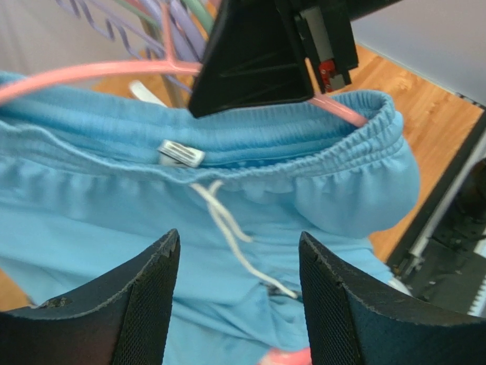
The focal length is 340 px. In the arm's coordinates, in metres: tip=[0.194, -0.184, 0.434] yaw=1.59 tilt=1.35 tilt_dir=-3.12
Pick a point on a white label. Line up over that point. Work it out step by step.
White label: at (190, 156)
Going straight down, the gripper lands at: (241, 331)
Gap right in the picture: about -0.036 m
Gap up in the picture: about 0.085 m
Picture right, in the arm's axes = (cos(yaw), sin(yaw)) = (cos(1.59), sin(1.59)) = (-0.019, 1.000)
Picture up, in the arm's axes = (-sin(yaw), cos(yaw)) = (-1.000, -0.019)
Move = gap right * picture right + gap up * picture up = -0.036 * (-0.019, 1.000) + 0.085 * (-1.000, -0.019) = (-0.084, -0.038) m
Target = tip + move = (0.194, -0.184) + (-0.084, -0.038) = (0.110, -0.222) m
Length of the move = sqrt((-0.084)^2 + (-0.038)^2) = 0.092 m
Lined up before the move (within 0.02 m)? 0.092 >= 0.02, so no
